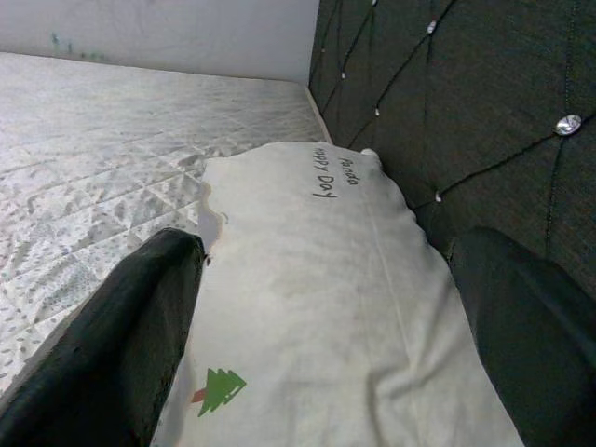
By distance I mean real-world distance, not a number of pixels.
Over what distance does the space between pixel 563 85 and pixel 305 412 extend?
13.42 inches

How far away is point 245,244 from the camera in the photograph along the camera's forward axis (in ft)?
1.44

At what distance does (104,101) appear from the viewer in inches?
40.00

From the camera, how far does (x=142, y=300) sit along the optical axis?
6.6 centimetres

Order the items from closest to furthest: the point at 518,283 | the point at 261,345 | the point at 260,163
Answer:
the point at 518,283
the point at 261,345
the point at 260,163

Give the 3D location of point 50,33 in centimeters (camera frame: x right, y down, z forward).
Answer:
(-77.8, -57.9, 119.7)

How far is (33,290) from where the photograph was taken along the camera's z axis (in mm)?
516

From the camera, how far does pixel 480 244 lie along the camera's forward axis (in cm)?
9.0

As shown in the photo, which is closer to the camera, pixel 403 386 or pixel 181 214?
pixel 403 386

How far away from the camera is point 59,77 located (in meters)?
1.10

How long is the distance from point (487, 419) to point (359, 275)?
0.15m

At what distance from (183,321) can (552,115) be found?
362 mm

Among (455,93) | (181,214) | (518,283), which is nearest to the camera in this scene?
(518,283)

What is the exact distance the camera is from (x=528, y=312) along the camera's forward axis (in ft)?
0.24

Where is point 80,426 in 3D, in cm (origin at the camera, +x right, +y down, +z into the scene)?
(-3.0, 2.8, 5.2)

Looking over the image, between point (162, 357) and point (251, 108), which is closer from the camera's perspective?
point (162, 357)

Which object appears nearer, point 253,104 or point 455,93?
point 455,93

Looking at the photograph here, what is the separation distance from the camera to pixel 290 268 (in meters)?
0.39

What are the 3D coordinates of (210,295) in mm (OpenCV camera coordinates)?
(-96, 83, 414)

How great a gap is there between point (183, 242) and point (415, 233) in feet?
1.36

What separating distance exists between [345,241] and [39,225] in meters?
0.51

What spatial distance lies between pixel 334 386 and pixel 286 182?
0.914ft

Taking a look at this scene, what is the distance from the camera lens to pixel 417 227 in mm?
482
